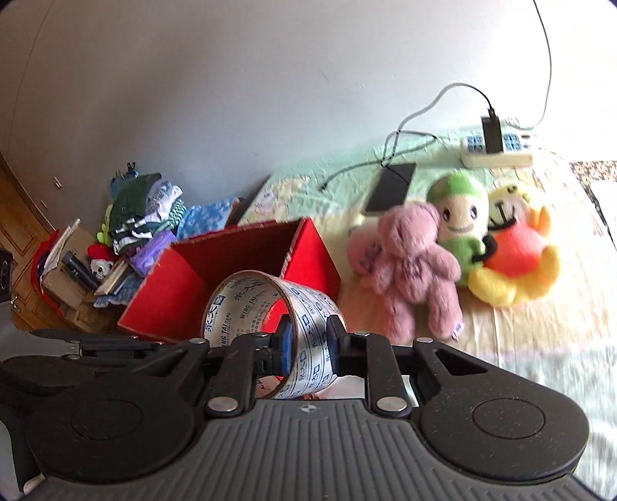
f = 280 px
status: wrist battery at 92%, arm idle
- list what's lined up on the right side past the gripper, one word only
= Toys
- Taking depth into account, what's the distance between point [228, 146] and point [168, 370] (cm)?
= 85.5
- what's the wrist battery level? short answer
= 92%
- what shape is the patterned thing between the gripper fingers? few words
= Hollow cylinder, open at one end
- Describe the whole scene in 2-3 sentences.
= A black gripper is at a white, dark-patterned cup-like cylinder, with an open red box just behind it. Several plush toys sit to the right on a pale printed sheet, with a power strip, cables and a dark flat device near the wall. A pile of clothes and other items is on the left.
- how far is point [286, 154] from the spot @ [266, 307] in real life
[cm]
= 69.1
